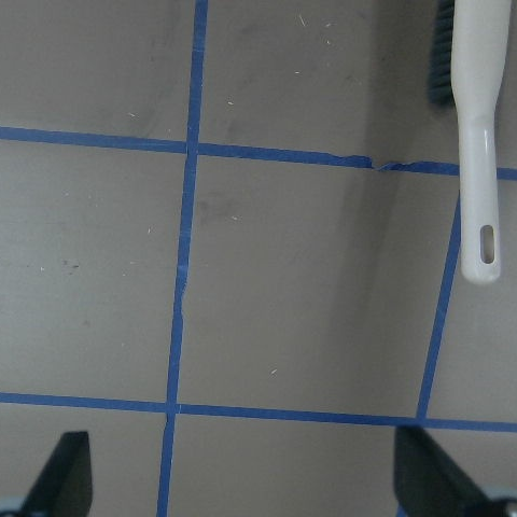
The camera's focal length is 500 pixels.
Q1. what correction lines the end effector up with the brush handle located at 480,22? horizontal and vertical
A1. 18.4 centimeters right; 20.6 centimeters up.

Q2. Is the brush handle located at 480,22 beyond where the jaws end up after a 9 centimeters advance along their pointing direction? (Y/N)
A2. Y.

